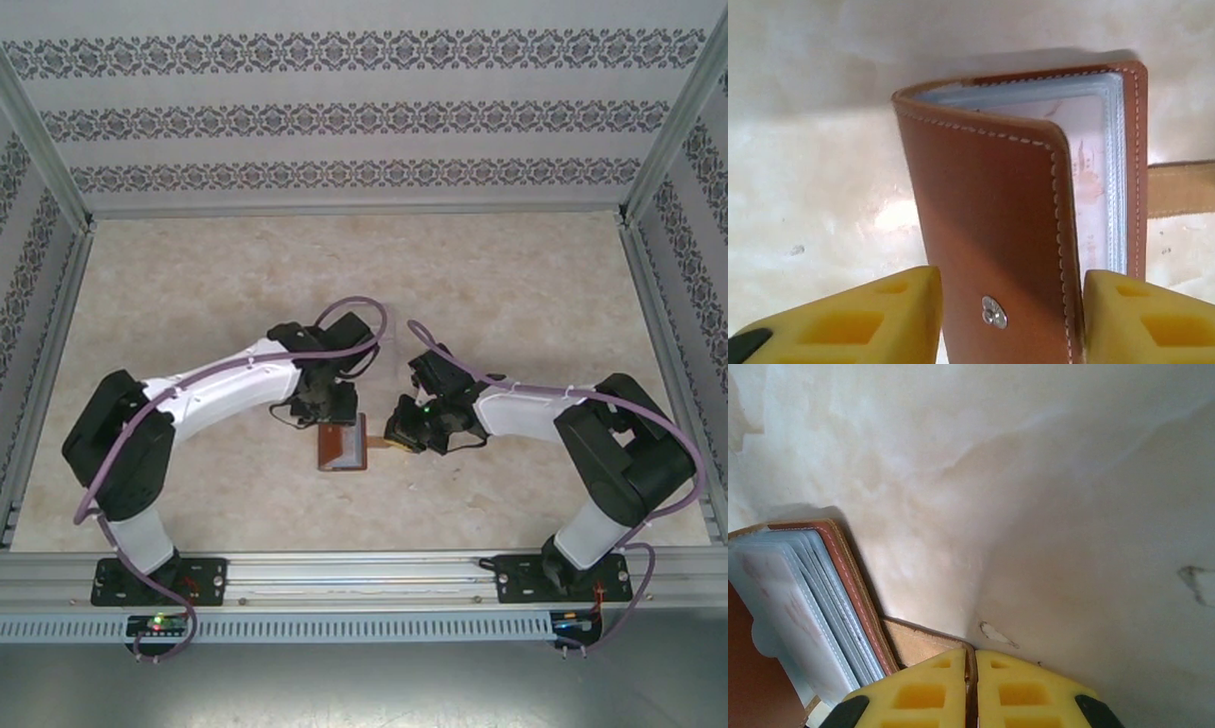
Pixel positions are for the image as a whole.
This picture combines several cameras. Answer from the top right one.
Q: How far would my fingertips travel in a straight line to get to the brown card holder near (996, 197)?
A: Approximately 21 millimetres
